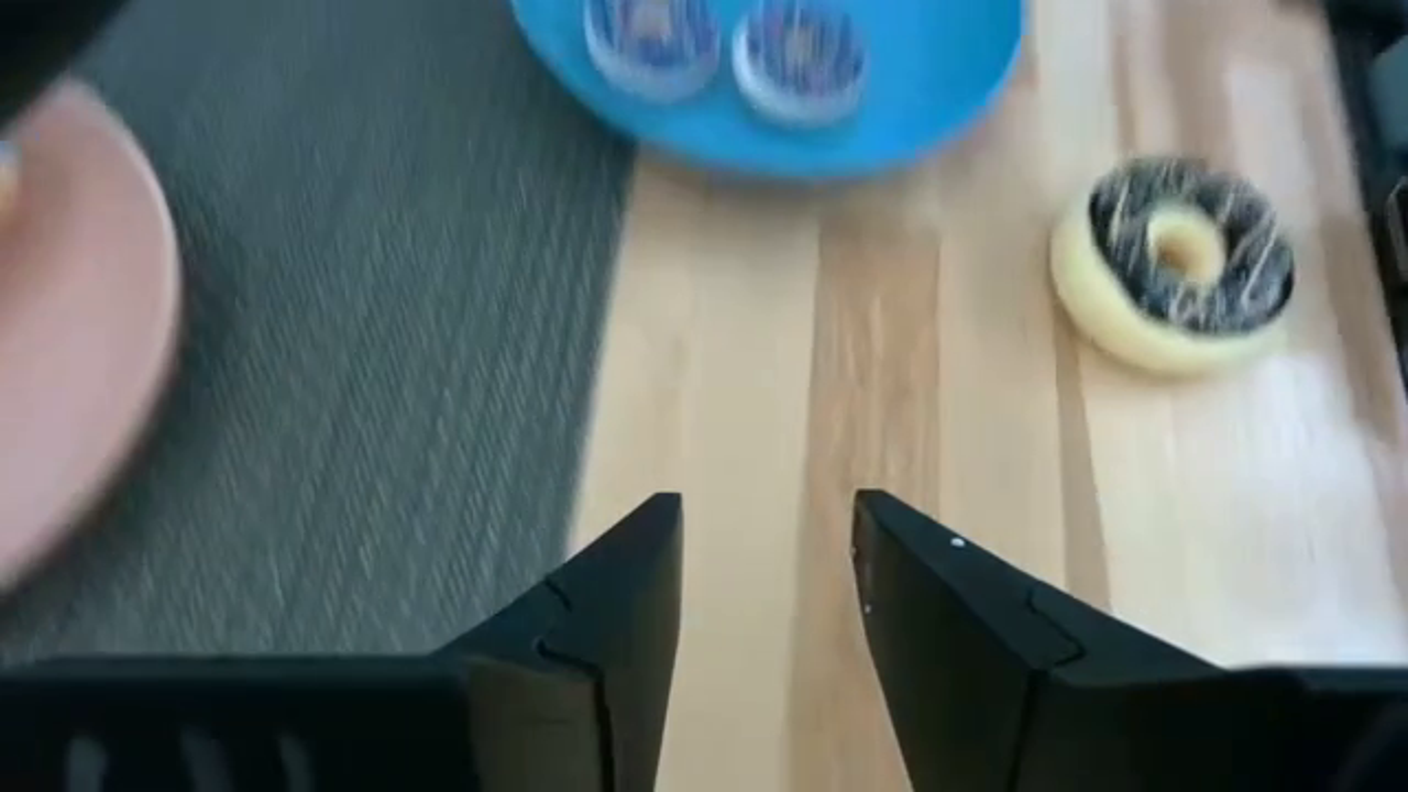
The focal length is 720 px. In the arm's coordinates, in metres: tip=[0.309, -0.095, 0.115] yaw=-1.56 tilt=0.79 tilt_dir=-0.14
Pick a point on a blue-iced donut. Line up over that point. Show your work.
Blue-iced donut: pixel (652, 36)
Spot straight below the gripper: (692, 620)
Offset right in the picture ≈ -0.021 m
Offset up in the picture ≈ 0.184 m
Picture right, in the arm's axes = (cos(yaw), sin(yaw)) = (cos(-1.56), sin(-1.56)) = (0.011, -1.000)
Picture up, in the arm's axes = (-sin(yaw), cos(yaw)) = (1.000, 0.011)
Move = offset right × picture right + offset up × picture up = -0.021 × (0.011, -1.000) + 0.184 × (1.000, 0.011) = (0.184, 0.023) m
Target = tip + move = (0.309, -0.095) + (0.184, 0.023) = (0.493, -0.072) m
Distance to move = √(0.184² + 0.023²) = 0.185 m
Lined up to begin with (within 0.02 m)? 0.185 ≥ 0.02, so no
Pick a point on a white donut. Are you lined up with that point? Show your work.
White donut: pixel (1171, 251)
Spot straight below the gripper: (692, 620)
Offset right in the picture ≈ 0.155 m
Offset up in the picture ≈ 0.115 m
Picture right, in the arm's axes = (cos(yaw), sin(yaw)) = (cos(-1.56), sin(-1.56)) = (0.011, -1.000)
Picture up, in the arm's axes = (-sin(yaw), cos(yaw)) = (1.000, 0.011)
Move = offset right × picture right + offset up × picture up = 0.155 × (0.011, -1.000) + 0.115 × (1.000, 0.011) = (0.117, -0.154) m
Target = tip + move = (0.309, -0.095) + (0.117, -0.154) = (0.426, -0.249) m
Distance to move = √(0.117² + (-0.154)²) = 0.193 m
Lined up (within 0.02 m)? 0.193 ≥ 0.02, so no
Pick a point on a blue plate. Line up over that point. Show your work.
Blue plate: pixel (940, 42)
Spot straight below the gripper: (692, 620)
Offset right in the picture ≈ 0.089 m
Offset up in the picture ≈ 0.209 m
Picture right, in the arm's axes = (cos(yaw), sin(yaw)) = (cos(-1.56), sin(-1.56)) = (0.011, -1.000)
Picture up, in the arm's axes = (-sin(yaw), cos(yaw)) = (1.000, 0.011)
Move = offset right × picture right + offset up × picture up = 0.089 × (0.011, -1.000) + 0.209 × (1.000, 0.011) = (0.210, -0.087) m
Target = tip + move = (0.309, -0.095) + (0.210, -0.087) = (0.519, -0.182) m
Distance to move = √(0.210² + (-0.087)²) = 0.227 m
Lined up to begin with (within 0.02 m)? 0.227 ≥ 0.02, so no
